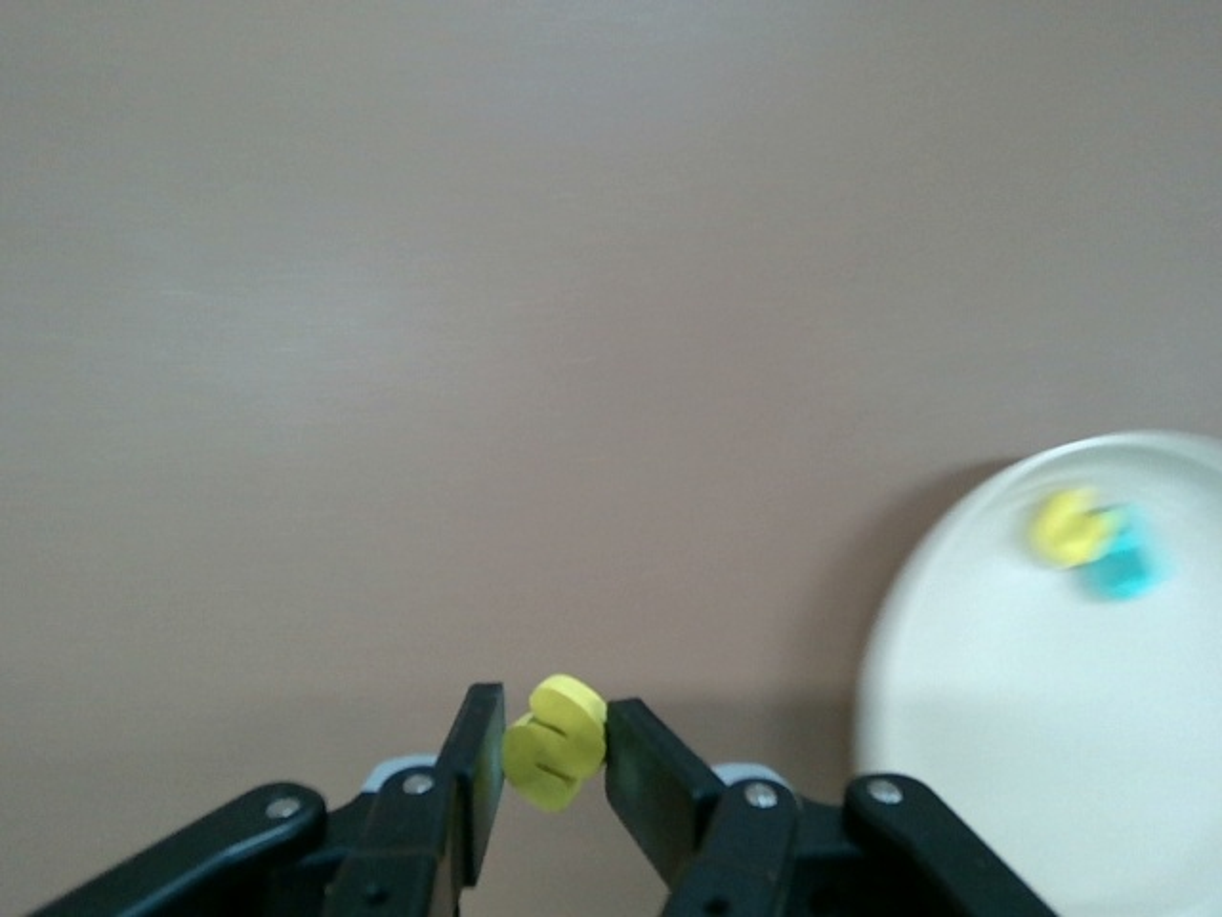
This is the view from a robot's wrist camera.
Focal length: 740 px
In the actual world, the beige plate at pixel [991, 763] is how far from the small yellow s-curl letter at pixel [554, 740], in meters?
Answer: My estimate is 0.189 m.
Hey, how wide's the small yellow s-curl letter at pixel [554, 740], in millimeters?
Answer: Probably around 18 mm.
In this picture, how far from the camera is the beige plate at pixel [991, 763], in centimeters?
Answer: About 25.4 cm from the camera.
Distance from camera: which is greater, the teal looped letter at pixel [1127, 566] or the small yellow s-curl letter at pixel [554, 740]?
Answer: I think the teal looped letter.
